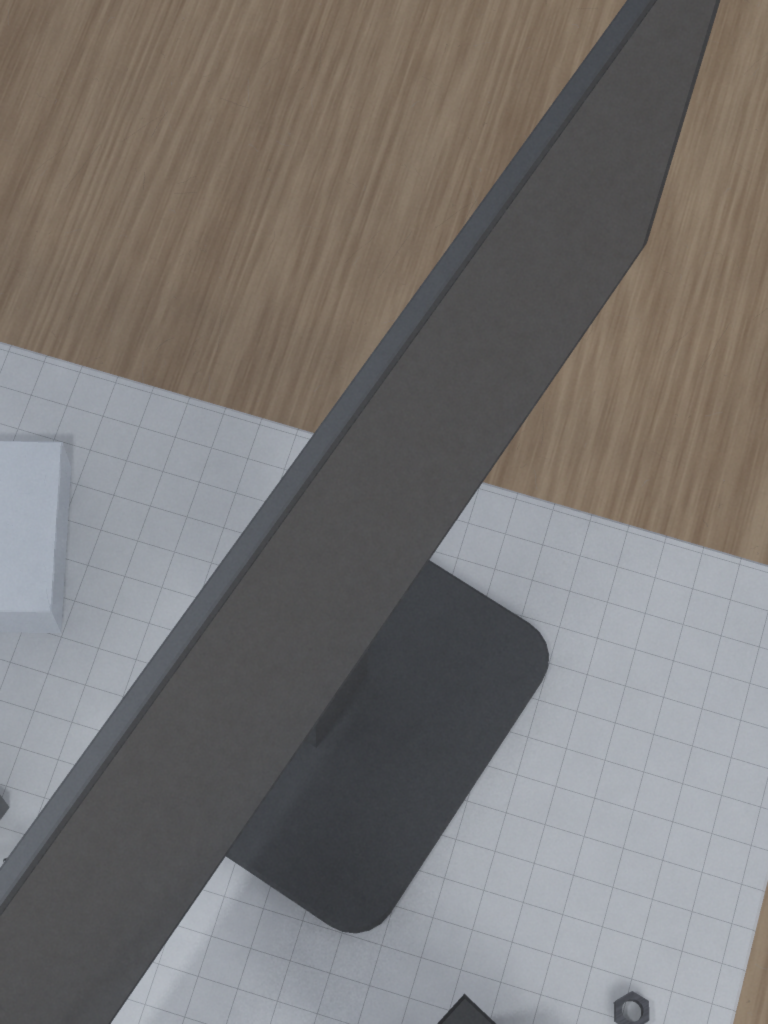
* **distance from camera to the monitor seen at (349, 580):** 1.0 m
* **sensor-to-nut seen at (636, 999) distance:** 1.2 m
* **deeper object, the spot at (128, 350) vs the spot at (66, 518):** the spot at (128, 350)
